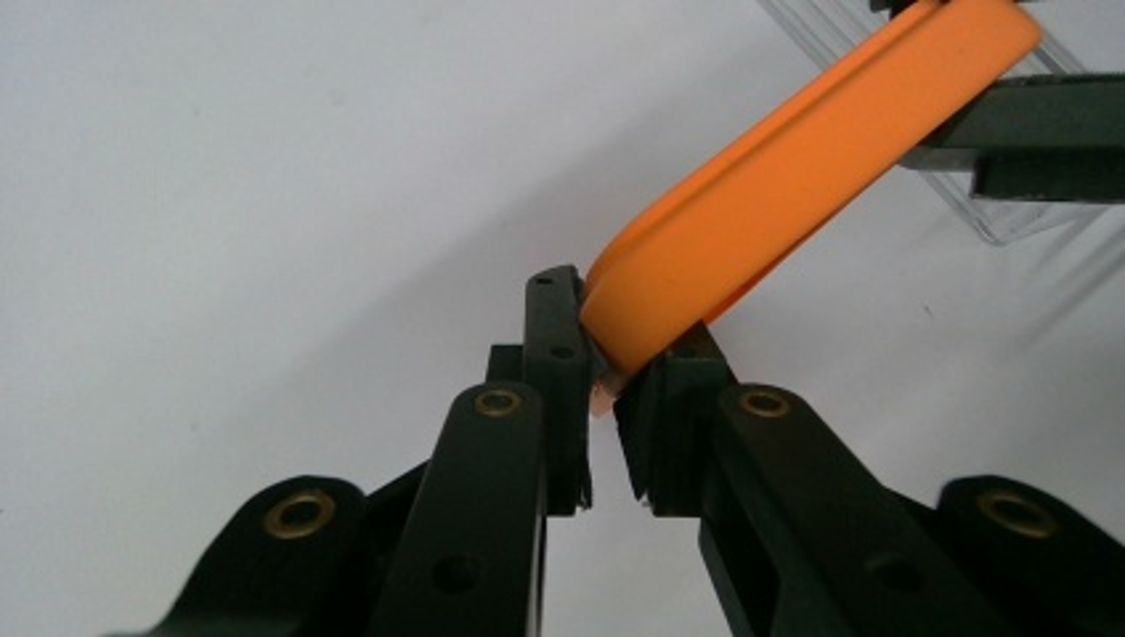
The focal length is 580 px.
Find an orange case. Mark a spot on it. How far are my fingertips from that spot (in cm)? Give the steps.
Where the fingertips would meet: pixel (611, 357), depth ≈ 11.4 cm
Orange case: pixel (693, 253), depth ≈ 8.8 cm
Ahead = object depth - fingertip depth = 8.8 - 11.4 = -2.6 cm
Right of the fingertips ≈ 1.0 cm
Down from the fingertips ≈ -1.7 cm
Straight-line distance = √(ahead² + right² + down²) = √((-2.6)² + 1.0² + (-1.7)²) = 3.3 cm
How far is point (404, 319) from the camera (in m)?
0.244
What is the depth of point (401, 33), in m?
0.266
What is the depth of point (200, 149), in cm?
25.5
